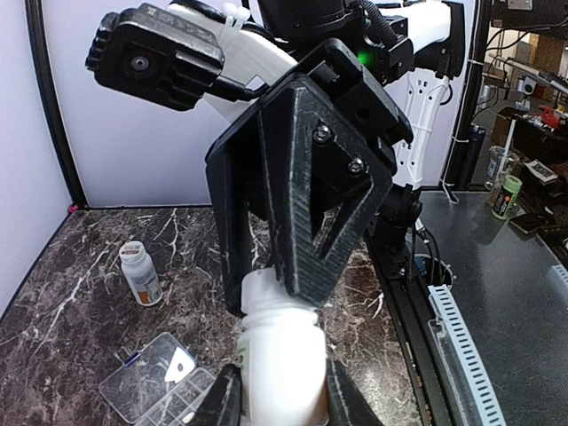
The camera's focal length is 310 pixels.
**What's farther from the viewpoint: the spot at (486, 19) or the spot at (273, 200)?**
spot at (486, 19)

**Camera-to-spot at (32, 288) range? Answer in m. Leave out the unit.**
0.459

**At what distance from the camera does the spot at (20, 169) appear? Answer in m. Leave out the unit.**
0.504

**I'd like the distance from the camera to the spot at (168, 310). Answer in m. Leave out the unit.**
0.455

